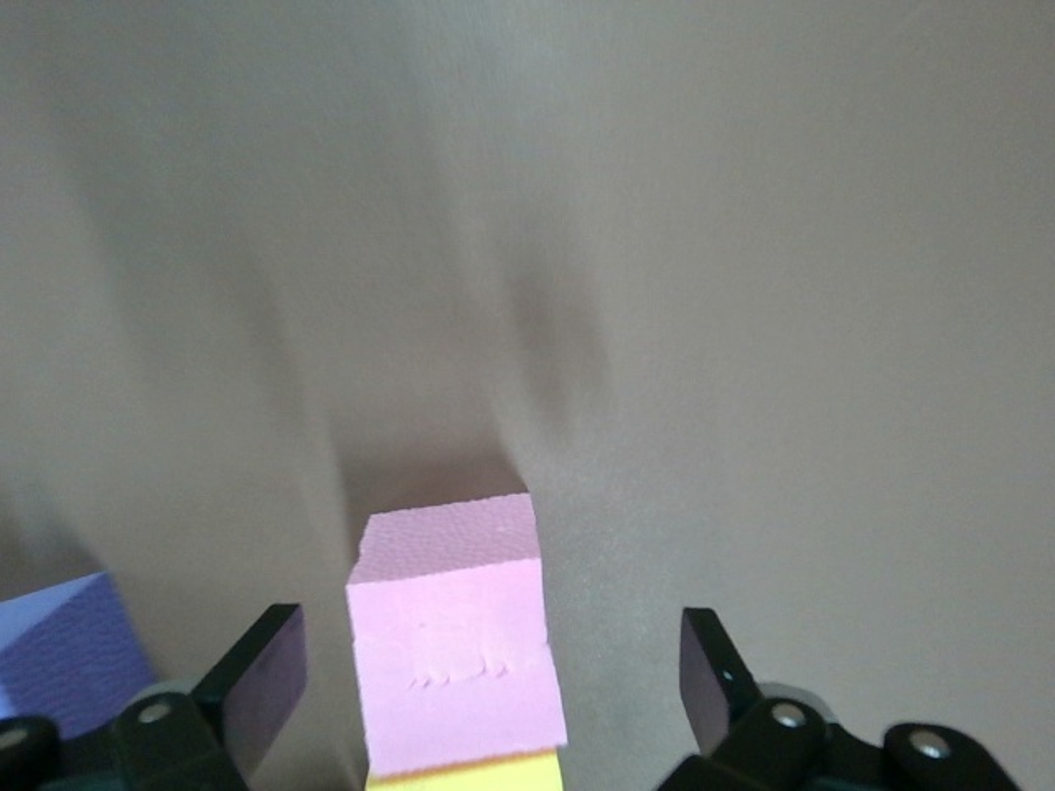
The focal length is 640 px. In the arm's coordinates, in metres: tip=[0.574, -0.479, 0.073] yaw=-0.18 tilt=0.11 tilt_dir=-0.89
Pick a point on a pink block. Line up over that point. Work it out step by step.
Pink block: pixel (459, 688)
Spot straight below the gripper: (492, 633)
Offset right in the picture: about -0.008 m
Offset up in the picture: about -0.015 m
Picture right, in the arm's axes = (cos(yaw), sin(yaw)) = (cos(-0.18), sin(-0.18)) = (0.984, -0.179)
Picture up, in the arm's axes = (-sin(yaw), cos(yaw)) = (0.179, 0.984)
Move = offset right * picture right + offset up * picture up = -0.008 * (0.984, -0.179) + (-0.015) * (0.179, 0.984) = (-0.011, -0.013) m
Goal = tip + move = (0.574, -0.479) + (-0.011, -0.013) = (0.563, -0.492) m
Length of the move = sqrt((-0.011)^2 + (-0.013)^2) = 0.017 m
Lined up before the move (within 0.02 m)? 0.017 < 0.02, so yes
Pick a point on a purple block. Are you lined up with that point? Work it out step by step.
Purple block: pixel (75, 666)
Spot straight below the gripper: (492, 633)
Offset right in the picture: about -0.136 m
Offset up in the picture: about -0.029 m
Picture right, in the arm's axes = (cos(yaw), sin(yaw)) = (cos(-0.18), sin(-0.18)) = (0.984, -0.179)
Picture up, in the arm's axes = (-sin(yaw), cos(yaw)) = (0.179, 0.984)
Move = offset right * picture right + offset up * picture up = -0.136 * (0.984, -0.179) + (-0.029) * (0.179, 0.984) = (-0.139, -0.004) m
Goal = tip + move = (0.574, -0.479) + (-0.139, -0.004) = (0.435, -0.483) m
Length of the move = sqrt((-0.139)^2 + (-0.004)^2) = 0.139 m
Lined up (within 0.02 m)? 0.139 >= 0.02, so no
